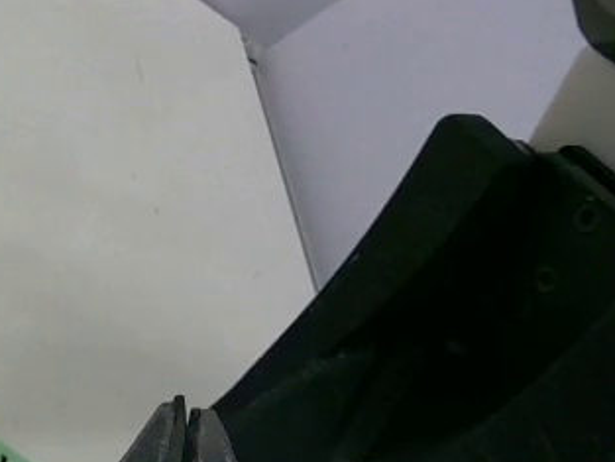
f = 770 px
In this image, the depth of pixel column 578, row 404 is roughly 5.2 in.
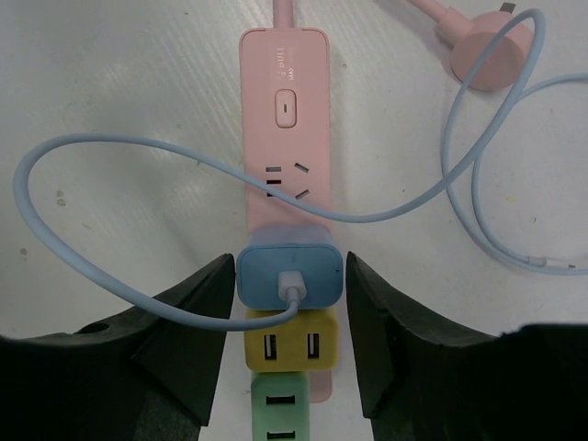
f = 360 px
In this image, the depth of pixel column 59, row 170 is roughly 8.1 in.
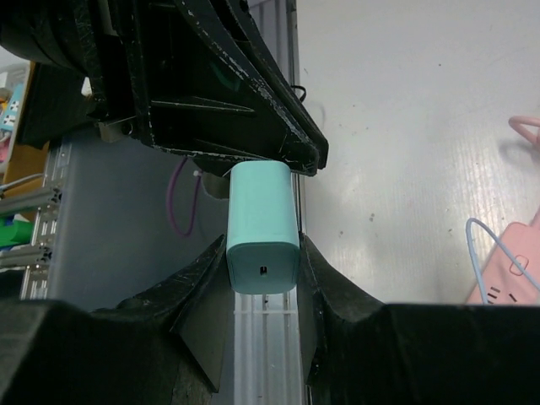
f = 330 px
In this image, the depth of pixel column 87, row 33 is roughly 5.4 in.
